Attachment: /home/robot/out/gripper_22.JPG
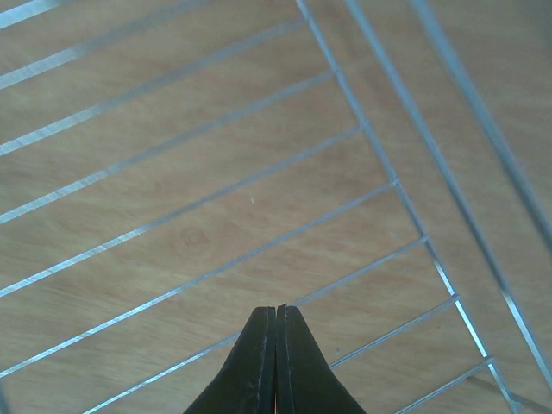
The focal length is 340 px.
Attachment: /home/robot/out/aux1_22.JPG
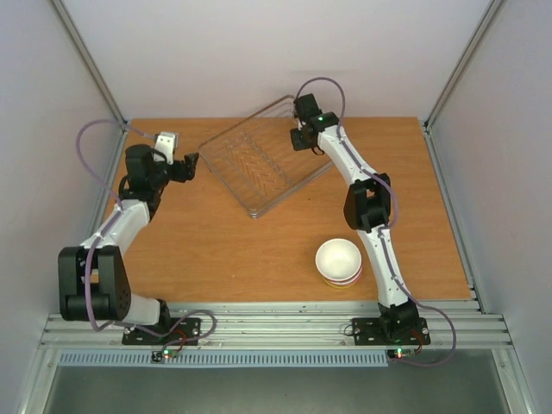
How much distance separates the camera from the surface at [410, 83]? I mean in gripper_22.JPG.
7.5 inches

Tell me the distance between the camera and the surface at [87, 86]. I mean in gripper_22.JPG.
7.1 inches

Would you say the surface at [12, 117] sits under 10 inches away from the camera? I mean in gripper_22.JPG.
Yes

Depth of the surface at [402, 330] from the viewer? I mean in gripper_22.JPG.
6.8 inches

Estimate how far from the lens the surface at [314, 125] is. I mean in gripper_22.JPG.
7.3 inches

